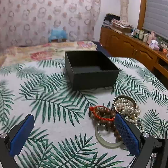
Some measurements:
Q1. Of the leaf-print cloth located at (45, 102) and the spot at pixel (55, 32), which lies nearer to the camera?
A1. The leaf-print cloth located at (45, 102)

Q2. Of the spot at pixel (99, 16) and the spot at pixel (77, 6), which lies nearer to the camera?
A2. The spot at pixel (77, 6)

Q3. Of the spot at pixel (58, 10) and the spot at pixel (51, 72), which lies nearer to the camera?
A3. The spot at pixel (51, 72)

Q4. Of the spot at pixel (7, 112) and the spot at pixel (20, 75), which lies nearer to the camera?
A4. The spot at pixel (7, 112)

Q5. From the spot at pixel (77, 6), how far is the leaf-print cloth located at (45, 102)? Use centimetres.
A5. 212.6cm

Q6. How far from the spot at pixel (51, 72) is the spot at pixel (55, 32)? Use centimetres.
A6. 185.4cm

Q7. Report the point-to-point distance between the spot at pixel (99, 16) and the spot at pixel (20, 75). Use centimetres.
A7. 226.4cm

